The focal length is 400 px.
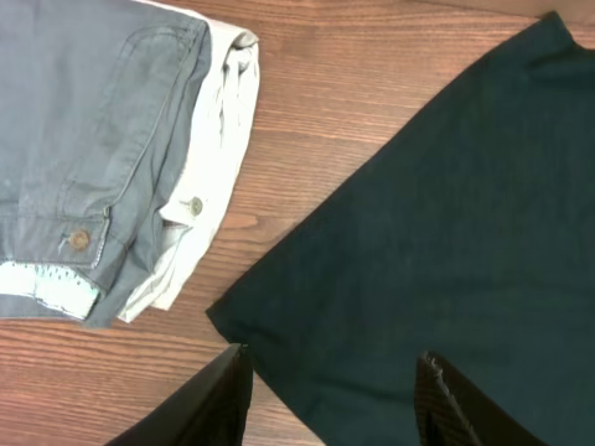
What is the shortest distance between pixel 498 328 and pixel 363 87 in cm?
27.7

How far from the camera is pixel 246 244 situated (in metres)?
0.398

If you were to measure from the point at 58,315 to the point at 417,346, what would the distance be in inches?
12.24

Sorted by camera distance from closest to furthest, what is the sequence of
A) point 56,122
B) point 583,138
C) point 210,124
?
point 56,122 < point 210,124 < point 583,138

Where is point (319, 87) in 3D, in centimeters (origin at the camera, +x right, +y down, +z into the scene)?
(2.3, -14.0, 41.7)

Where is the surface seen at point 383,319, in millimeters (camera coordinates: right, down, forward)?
(83, 92, 379)

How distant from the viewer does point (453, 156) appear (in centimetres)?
39.7

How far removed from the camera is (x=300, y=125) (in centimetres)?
41.2

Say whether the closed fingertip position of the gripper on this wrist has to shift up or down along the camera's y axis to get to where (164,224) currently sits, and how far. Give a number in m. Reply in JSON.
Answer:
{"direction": "up", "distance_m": 0.032}

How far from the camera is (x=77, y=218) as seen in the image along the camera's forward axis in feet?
1.026

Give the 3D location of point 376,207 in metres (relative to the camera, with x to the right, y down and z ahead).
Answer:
(0.078, -0.015, 0.394)

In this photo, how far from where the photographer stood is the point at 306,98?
0.416m

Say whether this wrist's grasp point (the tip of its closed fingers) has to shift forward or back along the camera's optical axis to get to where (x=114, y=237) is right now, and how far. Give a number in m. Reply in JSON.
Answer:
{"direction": "forward", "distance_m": 0.218}

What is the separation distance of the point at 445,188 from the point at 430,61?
0.139 metres

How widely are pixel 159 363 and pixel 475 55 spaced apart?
44.5cm

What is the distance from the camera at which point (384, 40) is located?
0.420m

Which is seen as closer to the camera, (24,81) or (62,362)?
(24,81)

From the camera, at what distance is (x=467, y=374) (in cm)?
36.8

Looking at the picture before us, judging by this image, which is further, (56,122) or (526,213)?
(526,213)

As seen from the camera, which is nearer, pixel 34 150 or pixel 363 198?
pixel 34 150

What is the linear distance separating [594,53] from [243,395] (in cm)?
50.4

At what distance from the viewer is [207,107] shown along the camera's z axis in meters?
0.358

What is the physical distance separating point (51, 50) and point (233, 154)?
0.155m

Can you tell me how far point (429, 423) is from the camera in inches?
3.15

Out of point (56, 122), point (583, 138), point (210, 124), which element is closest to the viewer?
point (56, 122)

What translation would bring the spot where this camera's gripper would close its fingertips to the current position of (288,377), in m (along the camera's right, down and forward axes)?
(-0.016, 0.109, 0.281)

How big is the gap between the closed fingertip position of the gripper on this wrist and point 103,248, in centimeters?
26.2
